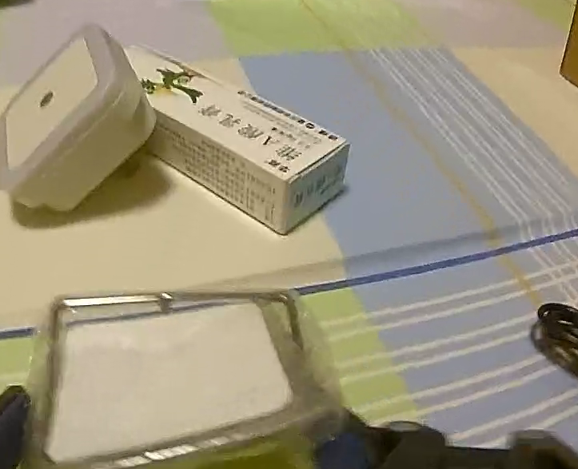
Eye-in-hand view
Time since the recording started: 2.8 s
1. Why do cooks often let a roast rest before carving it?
Resting helps the meat keep more of its juices when it is cut.
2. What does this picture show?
A small white carton with Chinese writing and a white rounded-square object sit on a colourful checked cloth, with a metal-framed, clear-edged object in the foreground.
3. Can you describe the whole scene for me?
A cloth patterned in blue, green and cream with white stripes covers the surface. A white carton with Chinese characters and a green plant design lies next to a tilted white object with rounded corners, and a black coiled item sits at the right edge. At the front is a metal-framed object with a white panel, with blurry dark shapes along the bottom.
4. From this vantage point, how far off is pixel <572, 215>?
25.0 centimeters
5. Relative to pixel <94, 342>, how far back does pixel <53, 85> sit?
7.5 centimeters
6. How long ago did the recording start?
2.8 seconds ago
7. Which one is closer up, pixel <189, 5> or the checked tablecloth at <413, 127>?
The checked tablecloth at <413, 127>
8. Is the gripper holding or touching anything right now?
It isn't clear that the gripper is holding anything, though a metal-framed object with a white panel is right at the front of the view.
